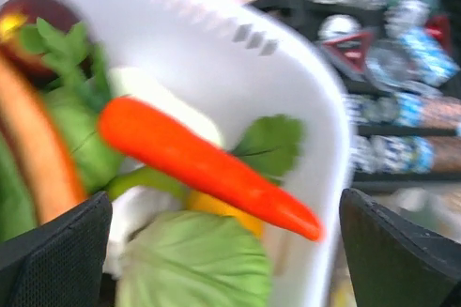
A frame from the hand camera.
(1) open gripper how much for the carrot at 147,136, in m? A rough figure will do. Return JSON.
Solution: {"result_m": 0.03}
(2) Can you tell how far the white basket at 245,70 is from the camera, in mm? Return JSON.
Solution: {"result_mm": 338}
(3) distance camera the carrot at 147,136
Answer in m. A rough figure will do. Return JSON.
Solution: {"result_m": 0.28}
